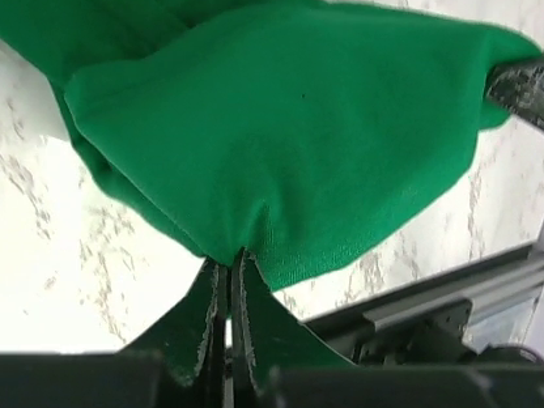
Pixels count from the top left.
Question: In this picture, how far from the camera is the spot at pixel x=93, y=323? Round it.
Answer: 13 in

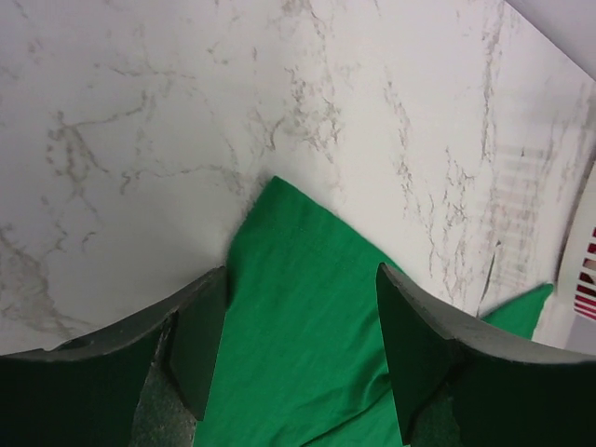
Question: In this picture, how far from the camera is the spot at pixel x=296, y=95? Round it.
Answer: 6 in

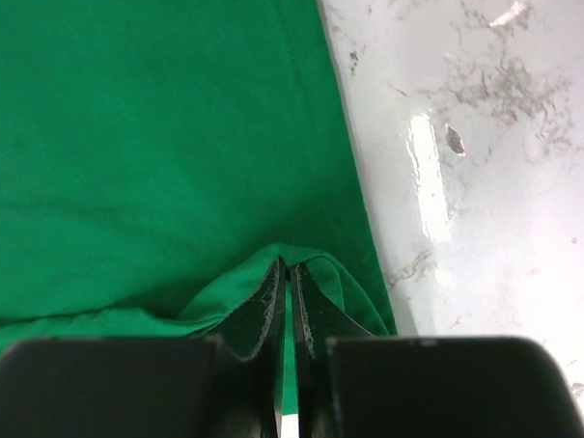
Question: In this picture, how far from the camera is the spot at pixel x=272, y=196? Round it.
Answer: 7 in

